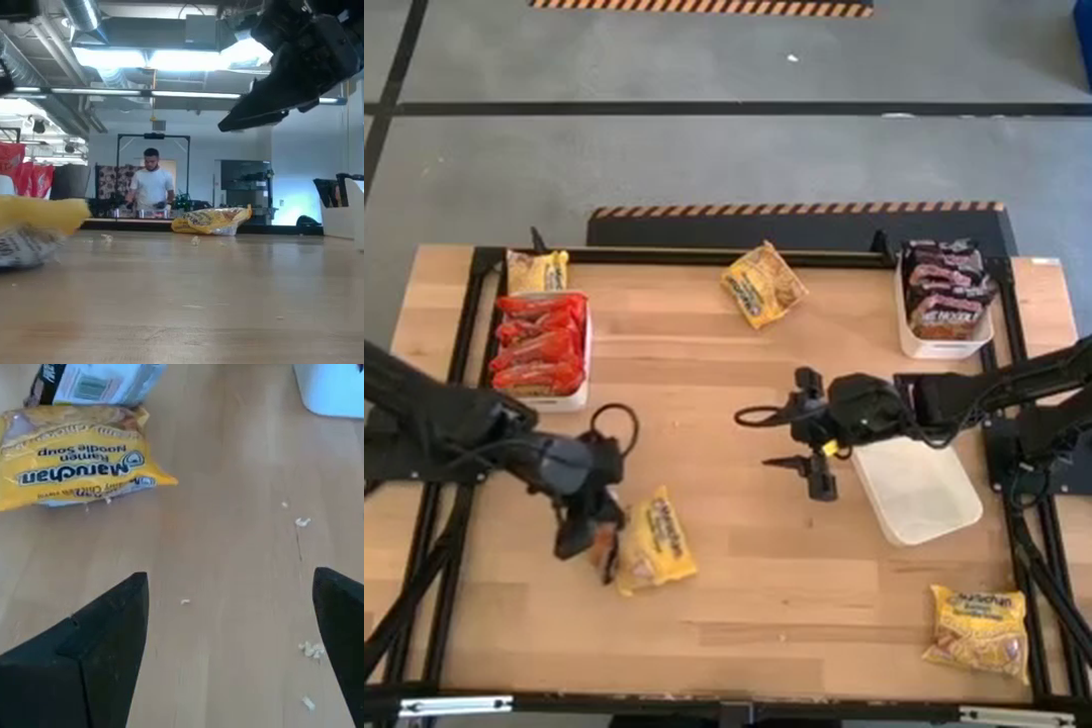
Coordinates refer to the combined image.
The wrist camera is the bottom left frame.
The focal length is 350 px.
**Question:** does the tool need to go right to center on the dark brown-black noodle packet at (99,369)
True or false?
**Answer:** false

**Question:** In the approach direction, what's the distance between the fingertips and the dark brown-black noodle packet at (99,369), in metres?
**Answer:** 0.231 m along the approach axis.

